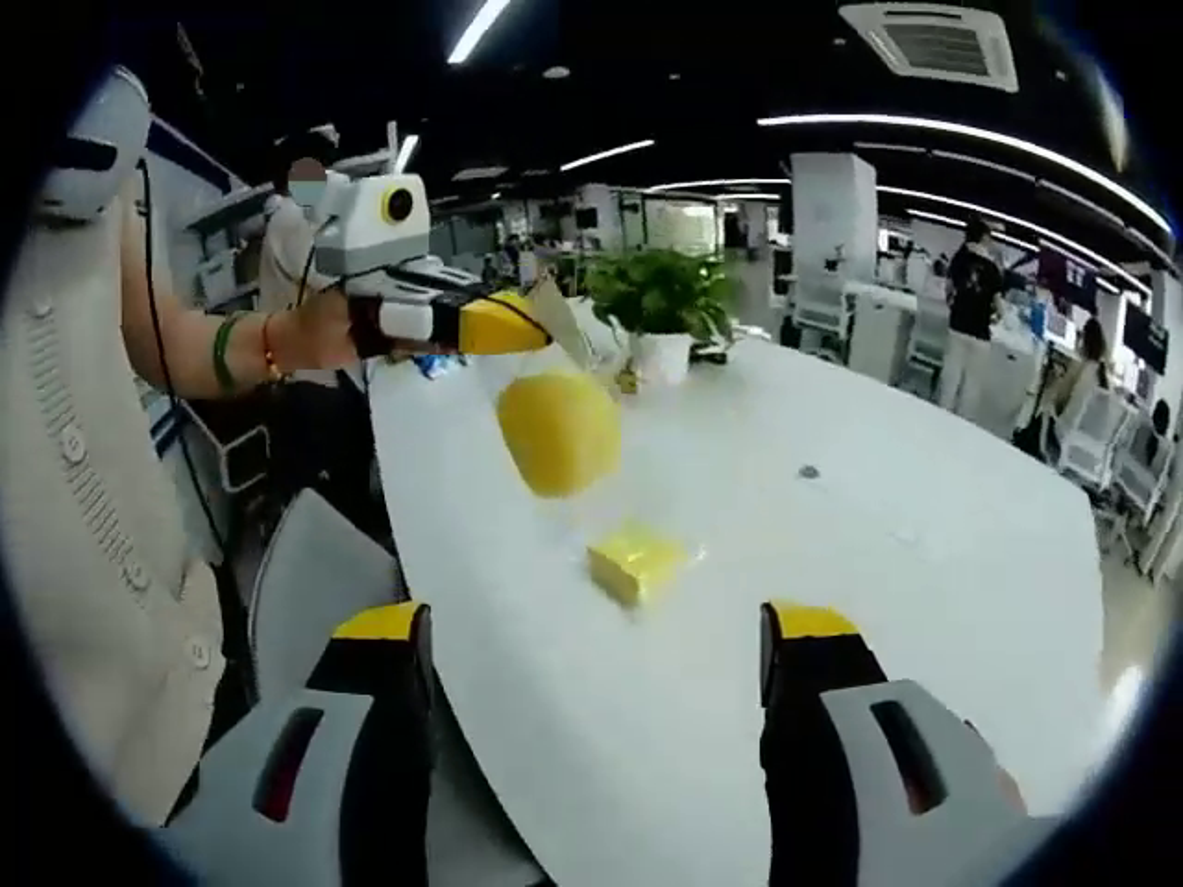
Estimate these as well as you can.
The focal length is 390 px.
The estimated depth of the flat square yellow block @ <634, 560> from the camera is 40.3 cm.
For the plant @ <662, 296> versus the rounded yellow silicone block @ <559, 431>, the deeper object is the plant.
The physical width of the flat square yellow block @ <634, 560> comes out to 8.8 cm.
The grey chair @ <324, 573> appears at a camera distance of 31.9 cm.
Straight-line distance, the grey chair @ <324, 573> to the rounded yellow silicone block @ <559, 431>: 32.2 cm.
